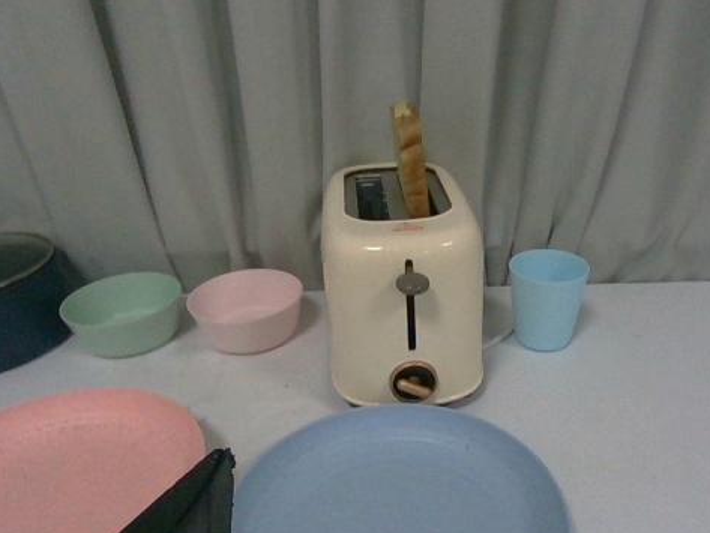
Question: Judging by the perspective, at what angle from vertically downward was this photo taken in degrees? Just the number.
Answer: 64

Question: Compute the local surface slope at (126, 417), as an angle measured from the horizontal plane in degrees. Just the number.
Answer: 32

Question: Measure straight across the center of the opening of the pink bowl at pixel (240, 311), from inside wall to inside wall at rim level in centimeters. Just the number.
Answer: 10.7

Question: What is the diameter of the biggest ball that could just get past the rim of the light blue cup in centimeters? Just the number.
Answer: 7.0

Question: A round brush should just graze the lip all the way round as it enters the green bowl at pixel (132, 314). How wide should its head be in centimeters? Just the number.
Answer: 10.5

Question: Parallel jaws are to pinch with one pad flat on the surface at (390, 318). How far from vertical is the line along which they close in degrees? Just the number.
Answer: 85

